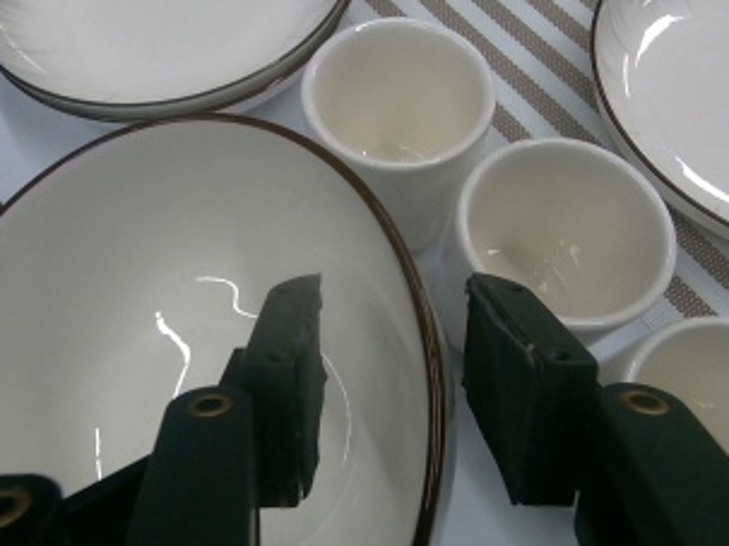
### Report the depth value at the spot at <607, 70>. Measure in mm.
243 mm.

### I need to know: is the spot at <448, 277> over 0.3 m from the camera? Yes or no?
No.

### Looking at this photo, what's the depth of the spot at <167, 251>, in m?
0.175 m.

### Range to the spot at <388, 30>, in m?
0.184 m.

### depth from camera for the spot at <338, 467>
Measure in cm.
17.9 cm.

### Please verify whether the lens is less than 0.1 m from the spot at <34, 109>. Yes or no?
No.

